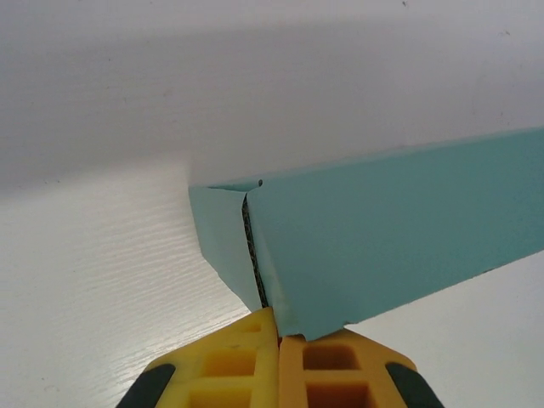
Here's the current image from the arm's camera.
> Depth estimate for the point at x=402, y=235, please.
8.5 centimetres
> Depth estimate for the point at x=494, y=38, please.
24.8 centimetres
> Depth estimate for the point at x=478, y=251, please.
9.3 centimetres
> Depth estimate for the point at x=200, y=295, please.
18.1 centimetres
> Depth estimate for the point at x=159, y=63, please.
16.4 centimetres
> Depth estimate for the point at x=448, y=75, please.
23.5 centimetres
